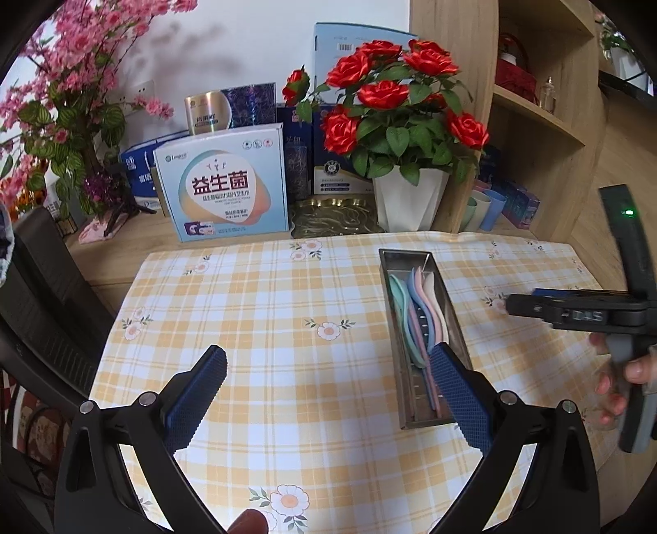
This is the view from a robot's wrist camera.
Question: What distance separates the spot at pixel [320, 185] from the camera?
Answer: The camera is 686 millimeters from the spot at pixel [320, 185].

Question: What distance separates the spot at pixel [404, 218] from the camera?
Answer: The camera is 495 millimeters from the spot at pixel [404, 218].

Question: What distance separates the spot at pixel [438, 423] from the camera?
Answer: The camera is 209 millimeters from the spot at pixel [438, 423].

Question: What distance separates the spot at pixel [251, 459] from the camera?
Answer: The camera is 209 millimeters from the spot at pixel [251, 459].

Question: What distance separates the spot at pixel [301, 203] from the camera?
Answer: The camera is 656 millimeters from the spot at pixel [301, 203].

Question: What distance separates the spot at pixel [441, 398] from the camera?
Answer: The camera is 262 millimeters from the spot at pixel [441, 398].

